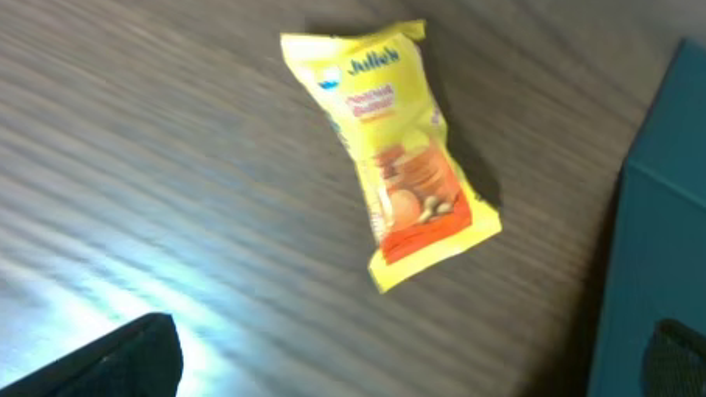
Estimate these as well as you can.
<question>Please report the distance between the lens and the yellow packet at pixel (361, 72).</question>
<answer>Close to 8.5 in.</answer>
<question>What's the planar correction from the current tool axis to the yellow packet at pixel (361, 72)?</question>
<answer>You'd go 0.8 in to the left and 0.5 in up.</answer>
